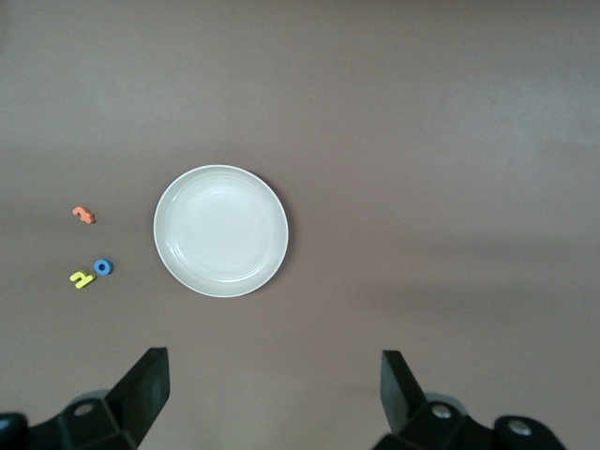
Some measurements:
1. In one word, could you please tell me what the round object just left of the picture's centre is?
Plate
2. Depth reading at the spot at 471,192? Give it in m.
0.525 m.
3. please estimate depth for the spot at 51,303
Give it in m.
0.595 m.
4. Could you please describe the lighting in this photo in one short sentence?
The lighting is soft and somewhat dim, with faint shadows on the surface.
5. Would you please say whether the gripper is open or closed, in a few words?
It is open.
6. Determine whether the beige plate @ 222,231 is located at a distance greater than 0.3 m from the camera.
Yes.
